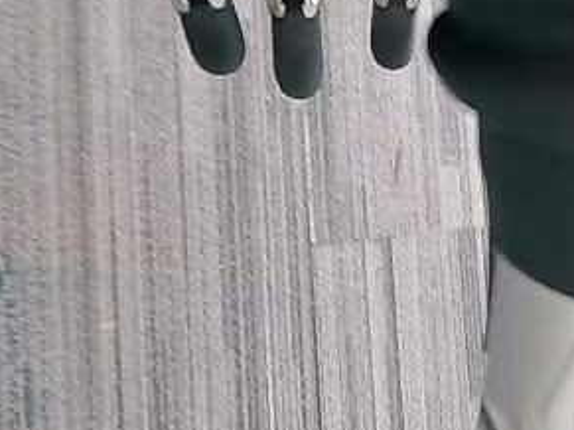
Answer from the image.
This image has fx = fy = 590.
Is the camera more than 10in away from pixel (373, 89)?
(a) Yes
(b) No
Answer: a
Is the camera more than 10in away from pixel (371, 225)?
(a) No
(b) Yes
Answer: b
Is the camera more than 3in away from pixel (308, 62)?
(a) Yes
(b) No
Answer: a
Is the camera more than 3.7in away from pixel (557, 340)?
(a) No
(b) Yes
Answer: a
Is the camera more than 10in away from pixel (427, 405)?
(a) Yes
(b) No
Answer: a
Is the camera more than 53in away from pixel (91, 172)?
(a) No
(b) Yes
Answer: a
